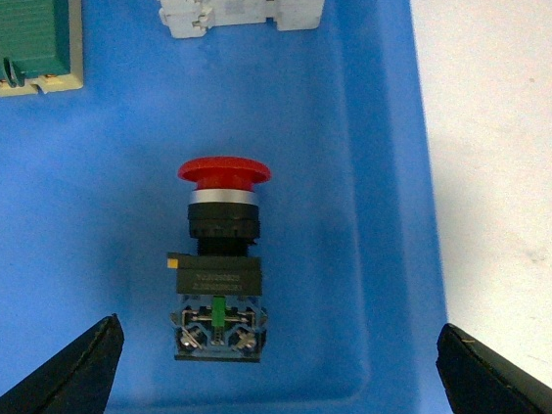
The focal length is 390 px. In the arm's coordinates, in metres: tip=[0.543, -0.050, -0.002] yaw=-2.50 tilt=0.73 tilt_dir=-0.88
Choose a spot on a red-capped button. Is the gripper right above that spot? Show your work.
Red-capped button: pixel (220, 266)
Where the gripper would land: (265, 319)
Error right in the picture: about -0.017 m
Error up in the picture: about 0.019 m
Picture right, in the arm's axes = (cos(yaw), sin(yaw)) = (cos(-2.50), sin(-2.50)) = (-0.801, -0.598)
Picture up, in the arm's axes = (-sin(yaw), cos(yaw)) = (0.598, -0.801)
Move = error right * picture right + error up * picture up = -0.017 * (-0.801, -0.598) + 0.019 * (0.598, -0.801) = (0.025, -0.005) m
Target = tip + move = (0.543, -0.050) + (0.025, -0.005) = (0.568, -0.055) m
Length of the move = sqrt(0.025^2 + (-0.005)^2) = 0.025 m
Lined up (within 0.02 m)? 0.025 >= 0.02, so no
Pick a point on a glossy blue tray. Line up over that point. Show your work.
Glossy blue tray: pixel (356, 144)
Where the gripper would land: (265, 319)
Error right in the picture: about 0.041 m
Error up in the picture: about 0.079 m
Picture right, in the arm's axes = (cos(yaw), sin(yaw)) = (cos(-2.50), sin(-2.50)) = (-0.801, -0.598)
Picture up, in the arm's axes = (-sin(yaw), cos(yaw)) = (0.598, -0.801)
Move = error right * picture right + error up * picture up = 0.041 * (-0.801, -0.598) + 0.079 * (0.598, -0.801) = (0.014, -0.088) m
Target = tip + move = (0.543, -0.050) + (0.014, -0.088) = (0.557, -0.138) m
Length of the move = sqrt(0.014^2 + (-0.088)^2) = 0.089 m
Lined up to begin with (within 0.02 m)? 0.089 >= 0.02, so no
